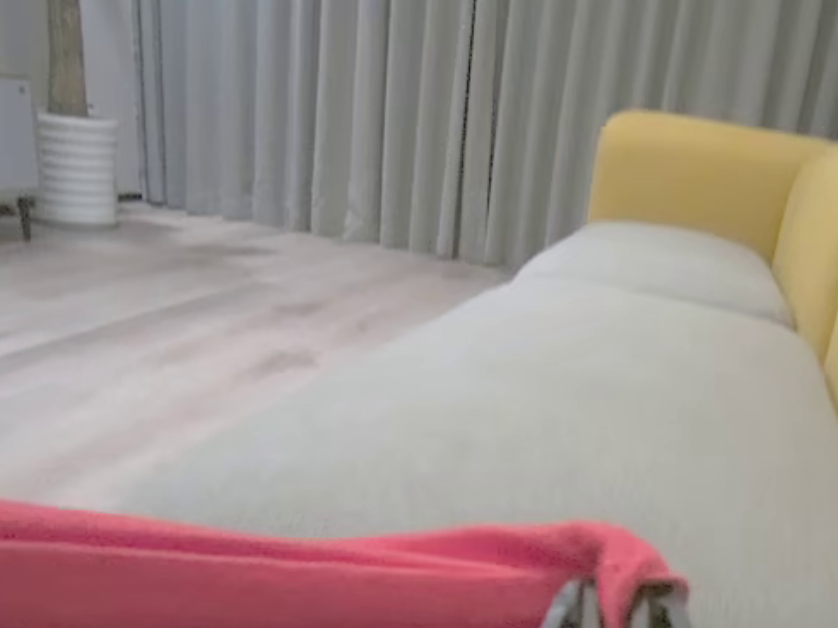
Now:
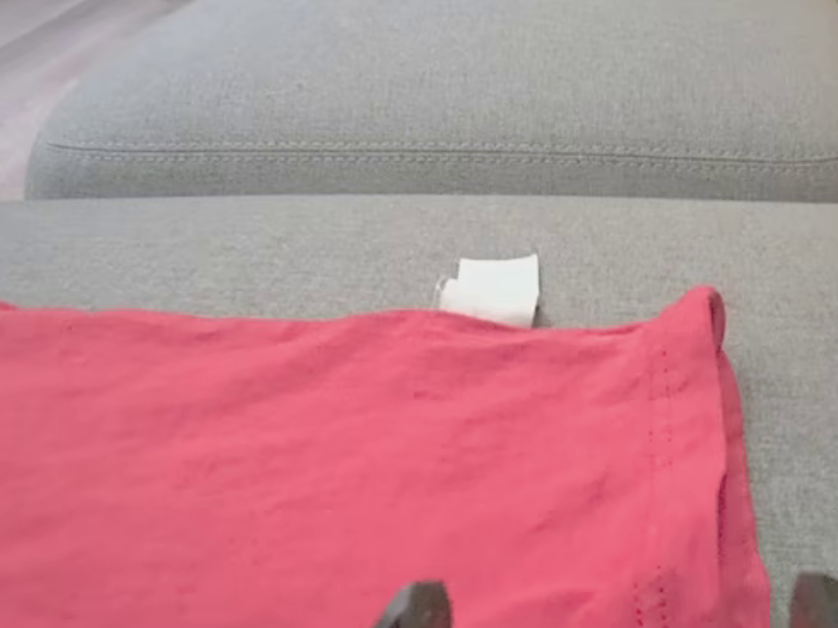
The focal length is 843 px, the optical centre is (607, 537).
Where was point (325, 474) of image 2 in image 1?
out of view
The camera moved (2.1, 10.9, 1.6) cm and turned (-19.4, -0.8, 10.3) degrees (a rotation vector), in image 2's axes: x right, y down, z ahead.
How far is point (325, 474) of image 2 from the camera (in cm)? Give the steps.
Same point in image 1: out of view, so can't triangulate
Depth by eye ≈ 18.4 cm
